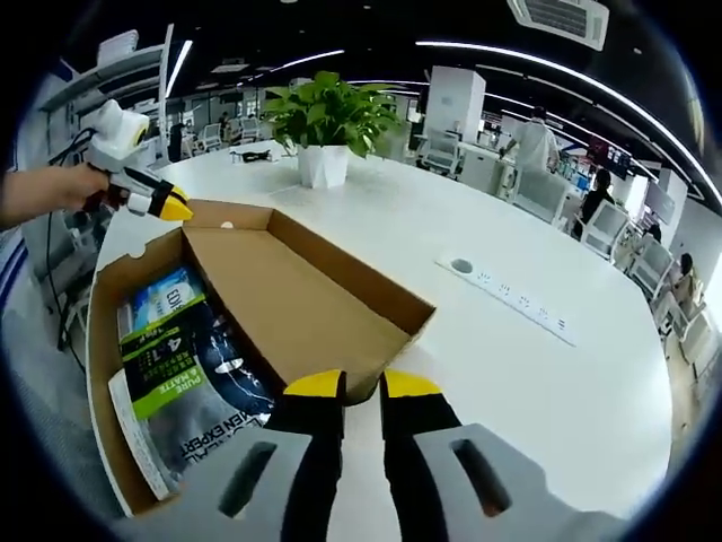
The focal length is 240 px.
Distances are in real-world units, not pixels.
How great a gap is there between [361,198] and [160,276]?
0.49 metres

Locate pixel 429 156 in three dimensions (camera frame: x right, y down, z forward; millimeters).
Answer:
(932, -1554, 2979)

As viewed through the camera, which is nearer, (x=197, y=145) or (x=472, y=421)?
(x=472, y=421)

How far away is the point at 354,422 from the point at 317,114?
1.801 feet

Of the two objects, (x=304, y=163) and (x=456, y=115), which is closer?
(x=304, y=163)

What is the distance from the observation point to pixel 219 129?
4.02 m

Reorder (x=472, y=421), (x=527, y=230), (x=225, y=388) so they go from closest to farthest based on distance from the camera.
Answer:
(x=225, y=388)
(x=472, y=421)
(x=527, y=230)

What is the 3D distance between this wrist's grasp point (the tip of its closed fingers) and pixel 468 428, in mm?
75

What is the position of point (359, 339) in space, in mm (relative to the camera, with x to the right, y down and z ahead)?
(-3, 62, 202)

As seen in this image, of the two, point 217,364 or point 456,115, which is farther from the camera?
point 456,115

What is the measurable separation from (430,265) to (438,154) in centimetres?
306.1

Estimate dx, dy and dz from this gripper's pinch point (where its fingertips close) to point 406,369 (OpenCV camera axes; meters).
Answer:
(0.035, 0.052, 0.104)

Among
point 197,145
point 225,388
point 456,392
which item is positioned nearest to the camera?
point 225,388

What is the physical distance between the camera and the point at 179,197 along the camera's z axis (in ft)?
0.80

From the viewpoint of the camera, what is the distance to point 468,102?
12.864 ft

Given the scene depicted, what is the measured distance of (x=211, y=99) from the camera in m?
4.26

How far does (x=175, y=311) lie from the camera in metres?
0.18

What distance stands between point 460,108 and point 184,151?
6173 millimetres

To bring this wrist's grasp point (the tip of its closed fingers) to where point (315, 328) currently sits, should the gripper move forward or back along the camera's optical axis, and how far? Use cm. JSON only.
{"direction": "forward", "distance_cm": 6.6}

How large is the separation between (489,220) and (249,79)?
7374mm

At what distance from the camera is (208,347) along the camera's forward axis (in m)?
0.16

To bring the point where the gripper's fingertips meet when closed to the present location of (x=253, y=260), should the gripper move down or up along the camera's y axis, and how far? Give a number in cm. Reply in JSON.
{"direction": "up", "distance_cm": 6.4}

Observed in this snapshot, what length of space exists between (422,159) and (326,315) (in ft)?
11.10

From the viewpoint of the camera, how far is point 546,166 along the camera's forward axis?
169.1cm

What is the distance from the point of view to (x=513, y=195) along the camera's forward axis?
5.264 feet

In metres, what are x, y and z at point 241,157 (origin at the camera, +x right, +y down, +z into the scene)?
(-0.565, -0.518, 0.931)

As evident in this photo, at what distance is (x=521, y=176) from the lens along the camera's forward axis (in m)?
1.48
